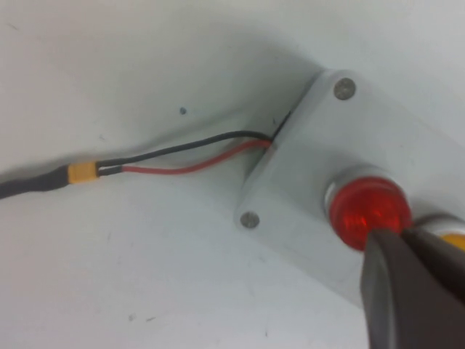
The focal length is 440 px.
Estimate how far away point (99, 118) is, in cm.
23.8
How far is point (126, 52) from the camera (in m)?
0.23
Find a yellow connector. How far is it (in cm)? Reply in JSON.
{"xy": [82, 174], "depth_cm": 24.1}
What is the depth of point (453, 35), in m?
0.21
